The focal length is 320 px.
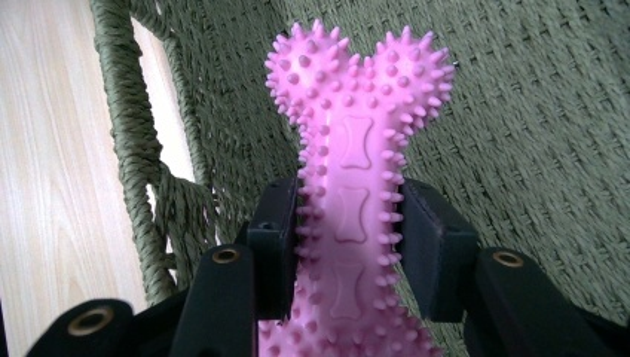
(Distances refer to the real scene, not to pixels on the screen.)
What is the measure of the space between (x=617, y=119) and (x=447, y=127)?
0.290ft

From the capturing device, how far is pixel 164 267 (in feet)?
0.327

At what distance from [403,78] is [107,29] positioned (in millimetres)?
107

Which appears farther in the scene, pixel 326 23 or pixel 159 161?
pixel 326 23

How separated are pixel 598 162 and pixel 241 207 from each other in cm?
19.9

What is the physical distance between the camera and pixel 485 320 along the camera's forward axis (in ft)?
0.197

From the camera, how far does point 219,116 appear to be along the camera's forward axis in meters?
0.195

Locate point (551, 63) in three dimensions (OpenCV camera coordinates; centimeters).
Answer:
(14.0, -6.8, 18.9)

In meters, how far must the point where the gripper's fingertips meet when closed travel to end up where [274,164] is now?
0.110

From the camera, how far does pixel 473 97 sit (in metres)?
0.195

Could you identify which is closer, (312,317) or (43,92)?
(312,317)

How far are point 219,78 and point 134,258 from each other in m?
0.145

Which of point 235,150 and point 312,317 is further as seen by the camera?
point 235,150

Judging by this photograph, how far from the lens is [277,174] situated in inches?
8.41

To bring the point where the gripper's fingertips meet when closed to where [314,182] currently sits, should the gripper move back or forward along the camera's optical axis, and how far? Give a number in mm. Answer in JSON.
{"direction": "back", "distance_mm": 29}

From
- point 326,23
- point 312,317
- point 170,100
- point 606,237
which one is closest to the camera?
point 312,317

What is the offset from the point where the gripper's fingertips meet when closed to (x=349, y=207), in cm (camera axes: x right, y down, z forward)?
(0.0, 0.0, -3.5)

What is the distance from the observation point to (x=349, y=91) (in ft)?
0.267

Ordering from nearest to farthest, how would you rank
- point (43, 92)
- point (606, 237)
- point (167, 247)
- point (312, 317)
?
point (312, 317) < point (167, 247) < point (606, 237) < point (43, 92)

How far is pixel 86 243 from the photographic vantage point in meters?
0.248

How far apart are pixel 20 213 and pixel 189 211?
9.58 inches

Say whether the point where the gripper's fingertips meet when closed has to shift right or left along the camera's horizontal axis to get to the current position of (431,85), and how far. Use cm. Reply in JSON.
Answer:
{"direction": "right", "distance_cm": 2.0}

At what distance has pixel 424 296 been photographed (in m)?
0.074

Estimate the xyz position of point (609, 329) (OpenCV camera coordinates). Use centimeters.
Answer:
(4.8, 2.5, 5.3)

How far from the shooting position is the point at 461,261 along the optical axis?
69 millimetres

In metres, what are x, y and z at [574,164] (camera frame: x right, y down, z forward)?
(0.145, -0.008, 0.179)

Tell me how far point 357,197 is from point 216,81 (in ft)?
0.570
